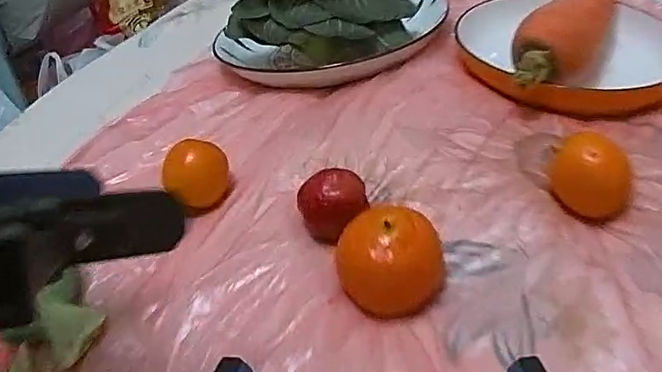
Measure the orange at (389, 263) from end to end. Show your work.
Real size ≈ 4.4 cm
Edge pixels: (382, 206), (397, 316)
Apparent size = √((397 − 382)² + (316 − 206)²) = 111 px
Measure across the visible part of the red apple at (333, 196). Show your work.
Real size ≈ 3.3 cm
Edge pixels: (306, 227), (355, 173)
Apparent size = √((355 − 306)² + (227 − 173)²) = 73 px
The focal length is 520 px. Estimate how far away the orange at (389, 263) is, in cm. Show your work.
Depth = focal length × real size / apparent size = 520 × 4.4 / 111 = 20.6 cm
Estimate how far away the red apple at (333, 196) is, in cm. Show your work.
Depth = focal length × real size / apparent size = 520 × 3.3 / 73 = 23.5 cm
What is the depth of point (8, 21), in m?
1.04
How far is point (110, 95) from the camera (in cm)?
40.6
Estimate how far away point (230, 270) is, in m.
0.23
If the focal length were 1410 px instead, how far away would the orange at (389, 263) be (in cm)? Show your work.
Depth = focal length × real size / apparent size = 1410 × 4.4 / 111 = 55.9 cm
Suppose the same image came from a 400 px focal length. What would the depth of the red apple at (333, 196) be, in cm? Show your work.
Depth = focal length × real size / apparent size = 400 × 3.3 / 73 = 18.1 cm
